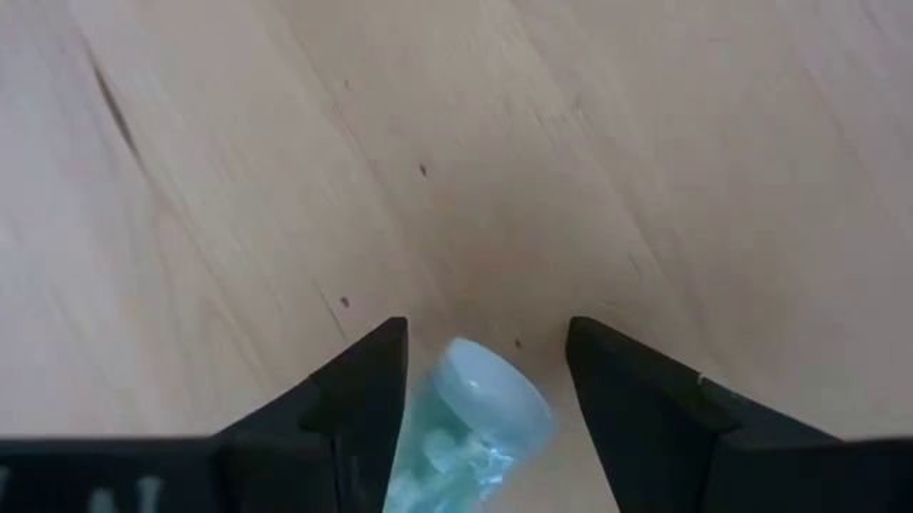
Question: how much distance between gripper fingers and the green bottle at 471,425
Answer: about 2 centimeters

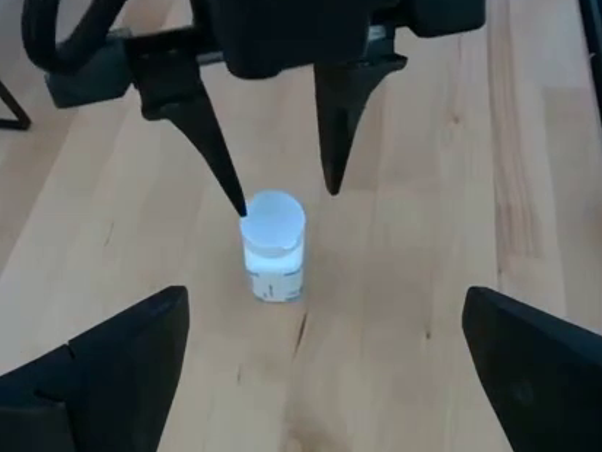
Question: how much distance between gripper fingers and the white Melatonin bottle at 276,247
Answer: about 17 centimeters

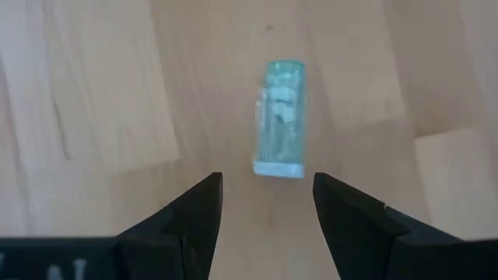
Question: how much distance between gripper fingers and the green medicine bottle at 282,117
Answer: about 5 centimeters

